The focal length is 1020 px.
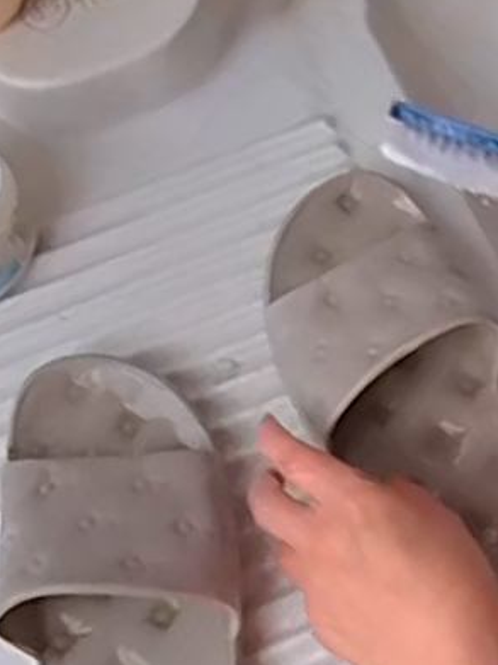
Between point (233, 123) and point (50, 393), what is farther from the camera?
point (233, 123)

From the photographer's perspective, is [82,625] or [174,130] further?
[174,130]

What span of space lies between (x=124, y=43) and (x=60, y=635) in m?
0.323

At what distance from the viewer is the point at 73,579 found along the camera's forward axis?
1.424ft

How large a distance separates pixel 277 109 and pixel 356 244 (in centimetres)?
11.5

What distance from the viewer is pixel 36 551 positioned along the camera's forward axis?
44.9 centimetres

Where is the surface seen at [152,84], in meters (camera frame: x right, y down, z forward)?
(-0.056, -0.145, 0.595)

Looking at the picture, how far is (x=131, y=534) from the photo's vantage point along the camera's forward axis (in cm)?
45.4

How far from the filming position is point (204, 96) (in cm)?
62.5

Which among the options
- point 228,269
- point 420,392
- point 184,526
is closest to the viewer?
point 184,526

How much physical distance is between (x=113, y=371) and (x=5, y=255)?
90 millimetres

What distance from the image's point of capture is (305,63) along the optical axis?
624mm

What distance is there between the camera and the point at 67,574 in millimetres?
436

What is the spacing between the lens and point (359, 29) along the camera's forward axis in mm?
637

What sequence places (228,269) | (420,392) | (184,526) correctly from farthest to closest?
(228,269)
(420,392)
(184,526)

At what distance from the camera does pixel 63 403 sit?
1.729 ft

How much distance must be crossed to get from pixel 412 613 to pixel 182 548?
11.7 cm

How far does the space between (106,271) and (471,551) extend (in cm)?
27.1

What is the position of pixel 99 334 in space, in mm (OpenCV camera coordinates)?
(-82, 1, 565)

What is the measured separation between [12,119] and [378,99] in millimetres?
221

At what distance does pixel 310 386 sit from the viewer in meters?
0.491

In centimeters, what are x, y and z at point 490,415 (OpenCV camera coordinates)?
(11.9, 4.1, 49.6)

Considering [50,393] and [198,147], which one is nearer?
[50,393]
